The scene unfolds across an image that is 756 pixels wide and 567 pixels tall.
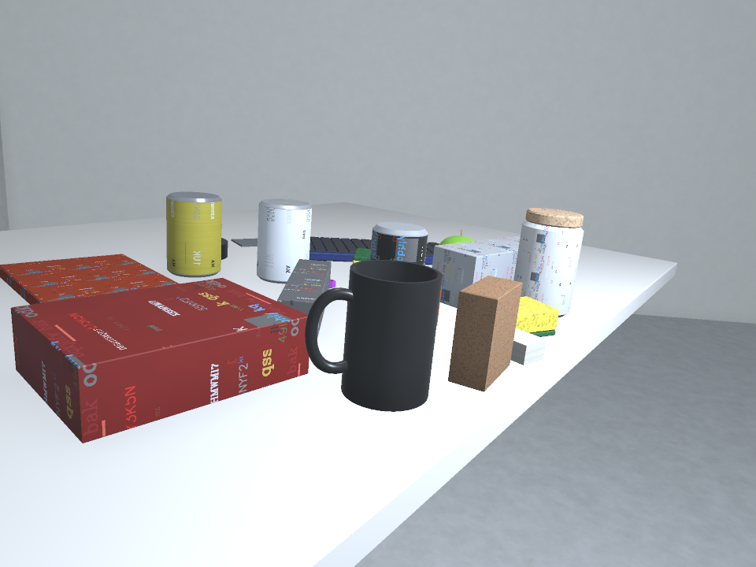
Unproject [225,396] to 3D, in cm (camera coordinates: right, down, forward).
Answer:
(-12.3, 9.1, 46.6)

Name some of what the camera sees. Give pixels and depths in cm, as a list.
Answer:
- box (484, 331): 51.1 cm
- can (282, 238): 78.8 cm

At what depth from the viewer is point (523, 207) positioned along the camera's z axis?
389.8 cm

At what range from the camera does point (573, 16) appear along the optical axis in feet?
11.780

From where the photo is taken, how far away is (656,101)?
3733 millimetres

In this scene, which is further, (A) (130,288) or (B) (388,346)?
(A) (130,288)

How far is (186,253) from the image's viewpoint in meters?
0.786

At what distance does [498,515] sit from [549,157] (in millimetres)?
2660

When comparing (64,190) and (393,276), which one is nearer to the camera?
(393,276)

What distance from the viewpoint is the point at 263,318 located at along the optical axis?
0.496 m

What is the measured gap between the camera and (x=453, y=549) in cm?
162.8

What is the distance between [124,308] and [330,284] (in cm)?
35.0

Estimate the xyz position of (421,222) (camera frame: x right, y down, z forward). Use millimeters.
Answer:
(111, -154, 1461)

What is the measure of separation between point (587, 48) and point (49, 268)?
12.110 feet

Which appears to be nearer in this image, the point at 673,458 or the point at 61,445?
the point at 61,445

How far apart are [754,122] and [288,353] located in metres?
4.291

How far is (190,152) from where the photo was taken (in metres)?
3.764

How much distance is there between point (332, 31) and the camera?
358.8 centimetres
